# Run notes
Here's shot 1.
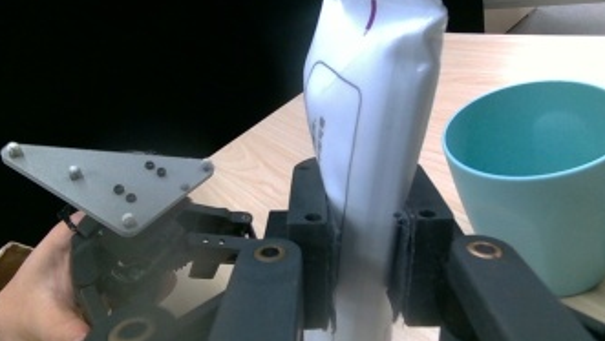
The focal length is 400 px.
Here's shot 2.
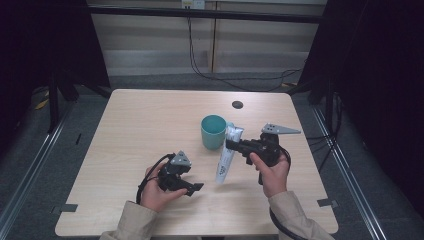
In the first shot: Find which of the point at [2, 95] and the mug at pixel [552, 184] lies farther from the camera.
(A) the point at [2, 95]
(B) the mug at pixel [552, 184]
A
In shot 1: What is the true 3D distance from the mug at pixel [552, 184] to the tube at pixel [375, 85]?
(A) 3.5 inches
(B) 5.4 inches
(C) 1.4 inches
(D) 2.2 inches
B
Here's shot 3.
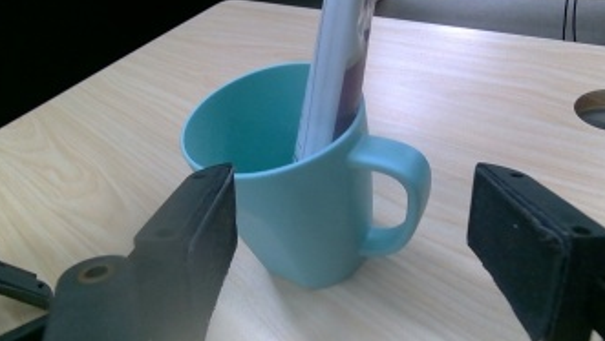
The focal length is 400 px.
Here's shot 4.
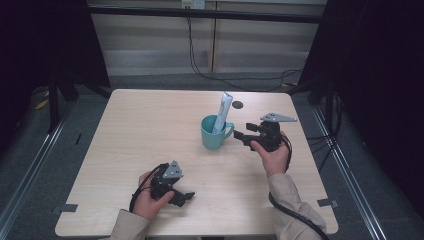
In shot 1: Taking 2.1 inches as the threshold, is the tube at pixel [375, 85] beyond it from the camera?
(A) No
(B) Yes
B
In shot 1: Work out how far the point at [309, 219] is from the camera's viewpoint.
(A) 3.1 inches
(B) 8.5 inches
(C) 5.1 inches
A
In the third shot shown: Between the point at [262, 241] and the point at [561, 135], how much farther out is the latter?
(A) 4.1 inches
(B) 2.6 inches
B
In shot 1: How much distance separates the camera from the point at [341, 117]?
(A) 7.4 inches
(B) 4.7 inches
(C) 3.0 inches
C
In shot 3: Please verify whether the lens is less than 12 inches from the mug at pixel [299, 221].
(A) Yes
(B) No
A
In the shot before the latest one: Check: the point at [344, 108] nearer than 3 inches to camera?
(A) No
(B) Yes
A
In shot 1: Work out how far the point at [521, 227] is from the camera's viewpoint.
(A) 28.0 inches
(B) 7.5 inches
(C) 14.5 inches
B
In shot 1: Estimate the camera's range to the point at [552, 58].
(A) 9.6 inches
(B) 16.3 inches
B
